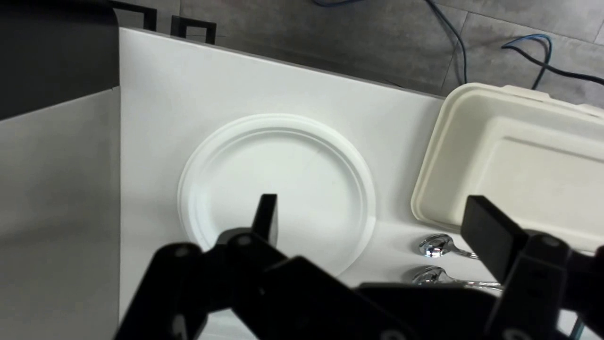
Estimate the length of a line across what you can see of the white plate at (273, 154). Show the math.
Real size ≈ 21.8 cm
Opposite edges: (184, 169), (375, 207)
Size in the image = √((375 - 184)² + (207 - 169)²) = 195 px
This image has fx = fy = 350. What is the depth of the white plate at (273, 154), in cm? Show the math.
Distance = focal length · real size / size in the image = 350 · 21.8 / 195 = 39.1 cm
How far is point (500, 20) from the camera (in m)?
1.04
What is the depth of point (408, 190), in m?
0.40
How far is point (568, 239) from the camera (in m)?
0.35
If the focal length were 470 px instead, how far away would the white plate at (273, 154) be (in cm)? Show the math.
Distance = focal length · real size / size in the image = 470 · 21.8 / 195 = 52.5 cm
